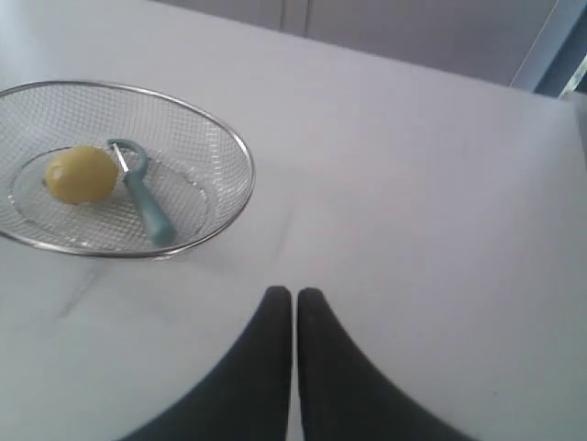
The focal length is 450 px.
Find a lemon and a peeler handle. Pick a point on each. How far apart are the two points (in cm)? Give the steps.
Lemon: at (80, 175), depth ≈ 43.7 cm
Peeler handle: at (158, 225), depth ≈ 43.3 cm
Gap in the image plane ≈ 8.9 cm
Depth gap = 43.7 - 43.3 = 0.4 cm
Straight-line distance = sqrt(gap in the image plane^2 + depth gap^2) = sqrt(8.9^2 + 0.4^2) = 8.9 cm
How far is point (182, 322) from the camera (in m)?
0.41
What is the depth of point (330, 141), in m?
0.58
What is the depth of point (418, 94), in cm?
67.2
